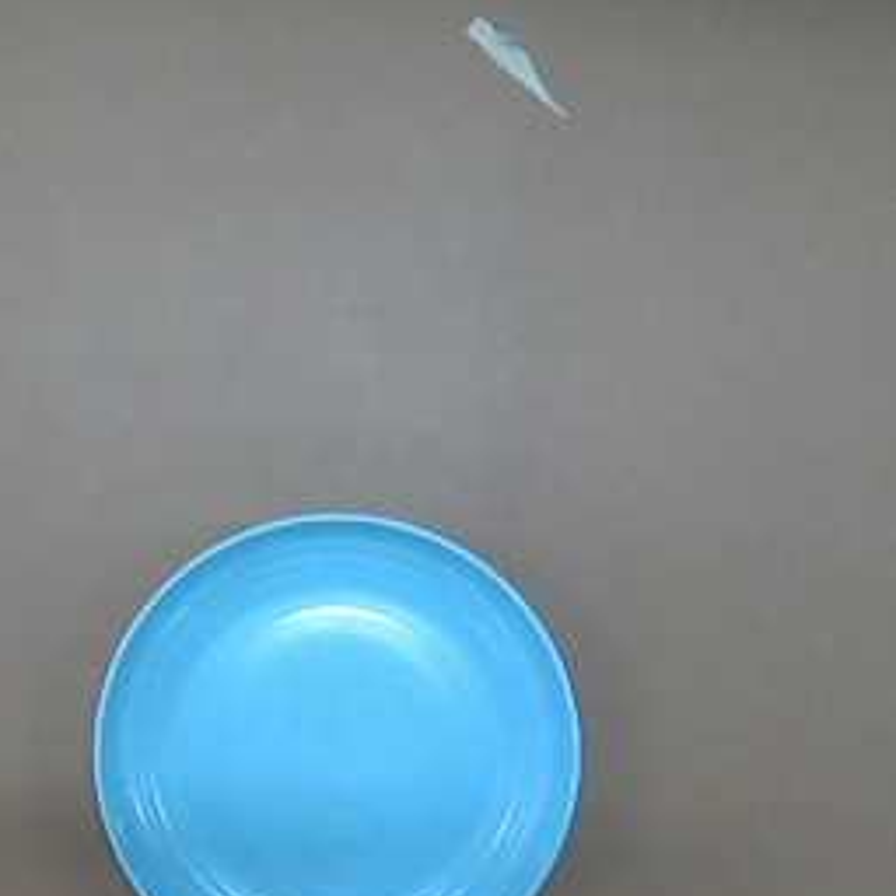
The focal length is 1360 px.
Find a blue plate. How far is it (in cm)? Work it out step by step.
Location: (334, 712)
Endpoints: (96, 754), (579, 754)
Apparent size = 579 - 96 = 483 px
Physical size ≈ 19.5 cm
Depth = focal length * physical size / apparent size = 1360 * 19.5 / 483 = 54.9 cm
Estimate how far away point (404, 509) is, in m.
0.567
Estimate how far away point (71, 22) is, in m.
0.558
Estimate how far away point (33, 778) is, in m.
0.577
